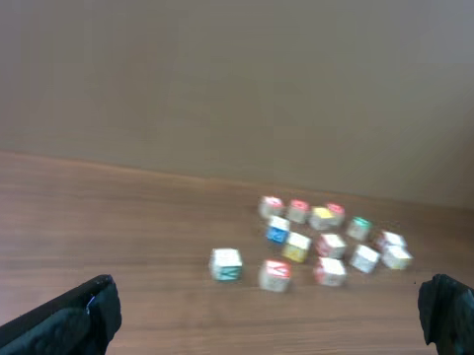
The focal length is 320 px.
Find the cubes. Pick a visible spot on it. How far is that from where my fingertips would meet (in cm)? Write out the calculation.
Where the fingertips would meet: at (271, 291), depth ~ 9.5 cm
Cubes: at (323, 242), depth ~ 54.0 cm
Forward = object depth - fingertip depth = 54.0 - 9.5 = 44.5 cm
Right of the fingertips ~ 8.2 cm
Down from the fingertips ~ 7.4 cm
Total distance = sqrt(forward**2 + right**2 + down**2) = sqrt(44.5**2 + 8.2**2 + 7.4**2) = 45.9 cm
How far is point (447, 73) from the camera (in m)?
0.642
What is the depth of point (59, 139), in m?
0.536
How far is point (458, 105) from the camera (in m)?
0.694
